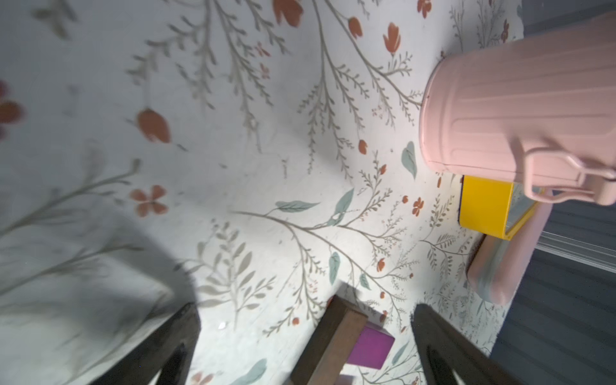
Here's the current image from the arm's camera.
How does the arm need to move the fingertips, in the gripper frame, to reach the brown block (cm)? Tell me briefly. Should be 1.7 cm to the right, 5.5 cm down and 2.6 cm forward.
